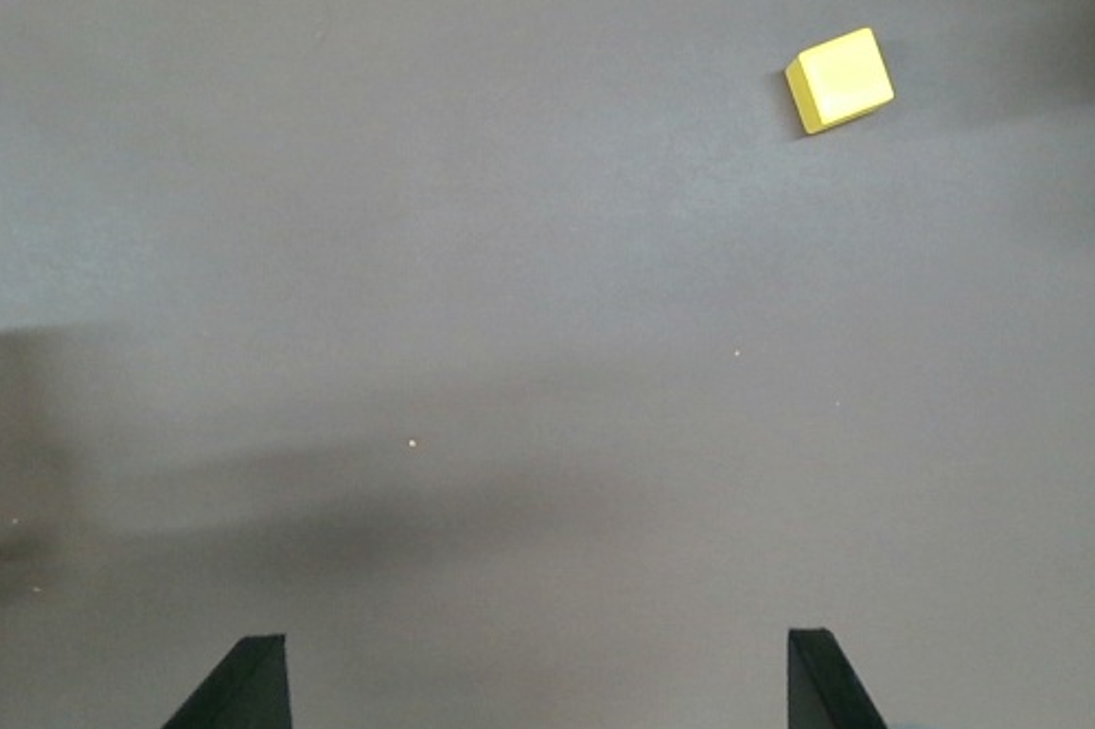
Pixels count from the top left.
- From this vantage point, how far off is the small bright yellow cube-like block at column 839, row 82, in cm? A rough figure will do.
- approx. 55 centimeters
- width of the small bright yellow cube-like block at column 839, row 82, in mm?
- approx. 61 millimeters
